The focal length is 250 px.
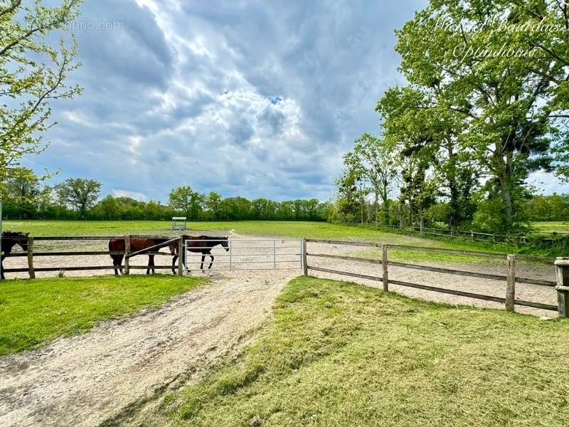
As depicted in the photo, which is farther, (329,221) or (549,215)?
(329,221)

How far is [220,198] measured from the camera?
73438 mm

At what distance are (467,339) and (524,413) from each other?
4.72 ft

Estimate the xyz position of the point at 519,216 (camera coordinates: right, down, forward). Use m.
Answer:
(13.89, 0.19, 14.59)

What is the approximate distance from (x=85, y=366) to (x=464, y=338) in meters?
5.04

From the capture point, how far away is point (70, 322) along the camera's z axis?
4.43 meters

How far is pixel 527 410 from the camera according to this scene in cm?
202

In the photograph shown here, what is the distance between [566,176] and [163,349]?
56.5 ft

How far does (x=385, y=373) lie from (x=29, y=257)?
31.4 ft

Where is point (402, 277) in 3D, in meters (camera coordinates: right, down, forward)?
(3.85, 2.07, 8.02)

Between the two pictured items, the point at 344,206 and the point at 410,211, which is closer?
the point at 410,211

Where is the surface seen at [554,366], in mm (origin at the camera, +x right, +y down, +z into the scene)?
(2760, 1567, 2523)

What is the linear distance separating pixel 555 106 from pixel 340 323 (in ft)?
45.5

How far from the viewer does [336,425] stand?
203cm

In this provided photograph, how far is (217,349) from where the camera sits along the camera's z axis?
3.43 m

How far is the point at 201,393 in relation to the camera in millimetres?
2543

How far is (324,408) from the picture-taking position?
2219 millimetres

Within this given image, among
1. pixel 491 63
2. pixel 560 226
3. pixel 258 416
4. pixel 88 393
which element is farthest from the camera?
pixel 560 226

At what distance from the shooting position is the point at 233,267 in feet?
32.6

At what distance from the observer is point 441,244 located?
18.4 metres

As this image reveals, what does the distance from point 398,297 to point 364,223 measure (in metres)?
37.5

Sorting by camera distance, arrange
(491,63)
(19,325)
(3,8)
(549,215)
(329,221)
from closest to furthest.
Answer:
(19,325) → (3,8) → (491,63) → (549,215) → (329,221)

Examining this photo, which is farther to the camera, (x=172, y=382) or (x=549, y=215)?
(x=549, y=215)
